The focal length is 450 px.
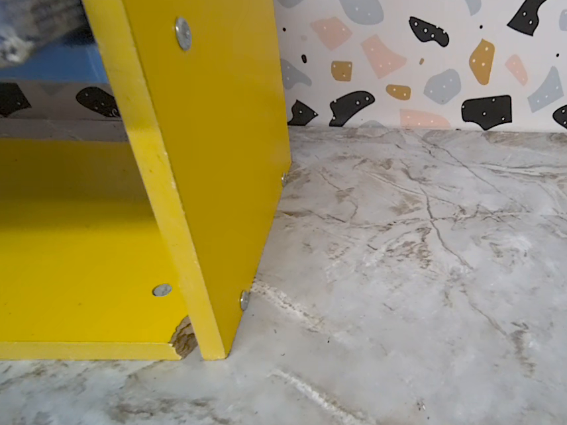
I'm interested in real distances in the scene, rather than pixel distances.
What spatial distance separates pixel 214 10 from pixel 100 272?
15.3 centimetres

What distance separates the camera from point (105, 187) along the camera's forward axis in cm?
36.6

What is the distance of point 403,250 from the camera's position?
0.293 metres

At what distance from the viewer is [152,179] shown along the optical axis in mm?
186

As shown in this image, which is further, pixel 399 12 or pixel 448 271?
pixel 399 12

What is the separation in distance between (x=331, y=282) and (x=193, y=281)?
0.302ft

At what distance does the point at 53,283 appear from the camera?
0.293 meters

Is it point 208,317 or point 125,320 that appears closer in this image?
point 208,317

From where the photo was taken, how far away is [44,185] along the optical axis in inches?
14.80

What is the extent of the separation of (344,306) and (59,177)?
0.772ft

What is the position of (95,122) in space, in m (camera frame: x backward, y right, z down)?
(-0.513, -0.169, -0.078)

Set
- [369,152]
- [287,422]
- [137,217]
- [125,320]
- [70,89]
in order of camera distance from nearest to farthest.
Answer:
[287,422] → [125,320] → [137,217] → [369,152] → [70,89]

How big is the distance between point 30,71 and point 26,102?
414mm

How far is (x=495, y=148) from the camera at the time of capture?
1.291 ft

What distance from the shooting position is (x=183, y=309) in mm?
260

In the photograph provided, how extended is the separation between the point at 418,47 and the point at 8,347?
15.27 inches

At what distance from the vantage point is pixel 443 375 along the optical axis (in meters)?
0.211

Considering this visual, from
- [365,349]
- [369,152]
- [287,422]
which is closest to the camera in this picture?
[287,422]

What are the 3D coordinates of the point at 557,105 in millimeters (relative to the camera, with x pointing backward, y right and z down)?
(-438, 296, -113)

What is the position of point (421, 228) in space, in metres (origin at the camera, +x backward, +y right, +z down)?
(-0.311, 0.100, 0.011)

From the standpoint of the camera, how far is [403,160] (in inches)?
15.35

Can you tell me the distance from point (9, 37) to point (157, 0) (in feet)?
0.172
